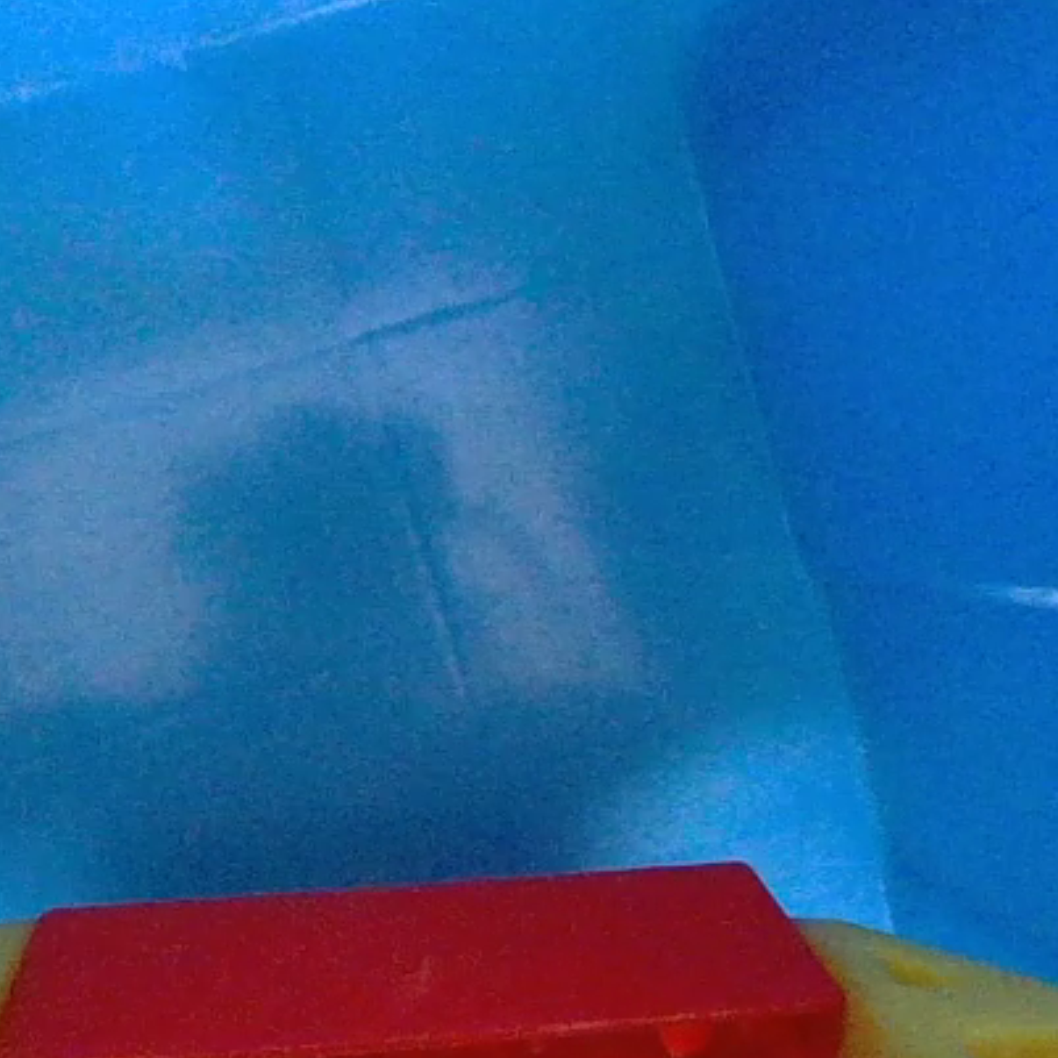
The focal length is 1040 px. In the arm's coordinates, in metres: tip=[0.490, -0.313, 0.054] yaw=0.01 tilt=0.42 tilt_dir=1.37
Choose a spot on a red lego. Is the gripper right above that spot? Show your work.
Red lego: at (590, 1051)
Spot straight below the gripper: (416, 987)
Error right in the image ≈ 0.011 m
Error up in the image ≈ 0.003 m
Image right, in the arm's axes = (cos(yaw), sin(yaw)) = (cos(0.01), sin(0.01)) = (1.000, 0.010)
Image up, in the arm's axes = (-sin(yaw), cos(yaw)) = (-0.010, 1.000)
Move = error right * image right + error up * image up = 0.011 * (1.000, 0.010) + 0.003 * (-0.010, 1.000) = (0.011, 0.003) m
New position = tip + move = (0.490, -0.313) + (0.011, 0.003) = (0.501, -0.310) m
Length of the move = sqrt(0.011^2 + 0.003^2) = 0.011 m
Lined up (within 0.02 m)? 0.011 < 0.02, so yes
